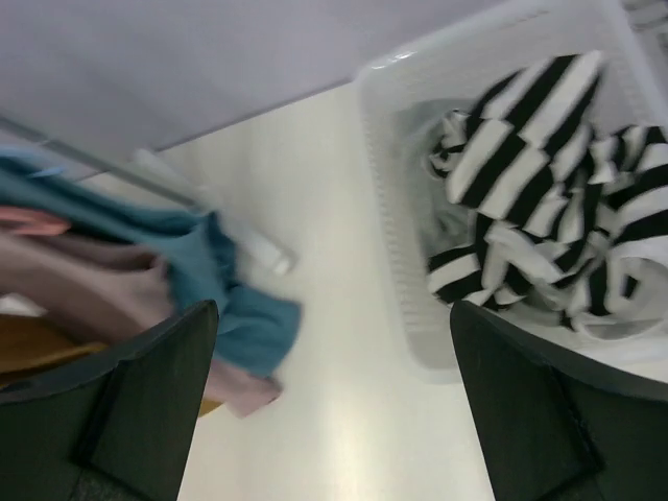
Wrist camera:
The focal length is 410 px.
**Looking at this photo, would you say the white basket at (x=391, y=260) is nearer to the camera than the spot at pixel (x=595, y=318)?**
no

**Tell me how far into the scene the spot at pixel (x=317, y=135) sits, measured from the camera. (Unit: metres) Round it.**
Maybe 0.56 m.

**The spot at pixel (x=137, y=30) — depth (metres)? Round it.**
Roughly 0.46 m.

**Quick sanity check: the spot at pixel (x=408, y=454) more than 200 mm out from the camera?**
yes

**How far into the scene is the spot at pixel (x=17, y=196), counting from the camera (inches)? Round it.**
Roughly 12 in.

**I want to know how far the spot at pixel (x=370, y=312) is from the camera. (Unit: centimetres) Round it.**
Roughly 49 cm.

